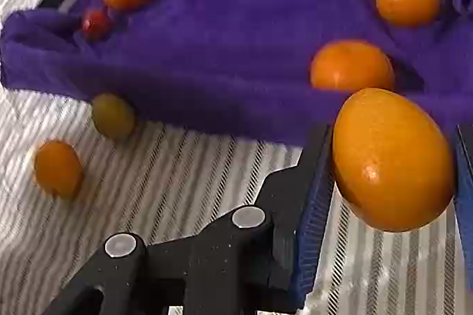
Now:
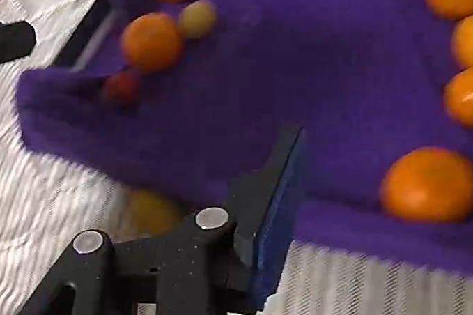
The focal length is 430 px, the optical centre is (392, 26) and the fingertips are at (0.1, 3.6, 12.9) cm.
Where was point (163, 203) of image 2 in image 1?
[116, 102]
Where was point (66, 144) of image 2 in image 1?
[45, 73]
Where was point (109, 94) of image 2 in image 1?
[87, 29]
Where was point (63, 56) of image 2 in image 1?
[48, 0]
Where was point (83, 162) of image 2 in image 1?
[57, 87]
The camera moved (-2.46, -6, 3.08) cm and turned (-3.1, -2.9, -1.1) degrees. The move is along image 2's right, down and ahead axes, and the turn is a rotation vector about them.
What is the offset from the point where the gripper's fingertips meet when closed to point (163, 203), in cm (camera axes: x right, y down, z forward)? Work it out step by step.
Same point in image 1: (116, 102)
Lens distortion: too large to triangulate
Depth ≈ 18.1 cm
Right of the camera ≈ -11.5 cm
Down from the camera ≈ 8.9 cm
Offset = (right, down, depth) − fingertips = (-11.5, 8.9, 18.1) − (0.1, 3.6, 12.9) = (-11.6, 5.3, 5.2) cm
Is that point where the fingertips would close? no
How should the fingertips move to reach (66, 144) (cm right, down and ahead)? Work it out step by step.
Same point in image 1: (45, 73)
Lens distortion: too large to triangulate
Depth ≈ 19.3 cm
Right of the camera ≈ -19.2 cm
Down from the camera ≈ 7.0 cm
Offset = (right, down, depth) − fingertips = (-19.2, 7.0, 19.3) − (0.1, 3.6, 12.9) = (-19.3, 3.4, 6.4) cm
Is that point where the fingertips would close? no
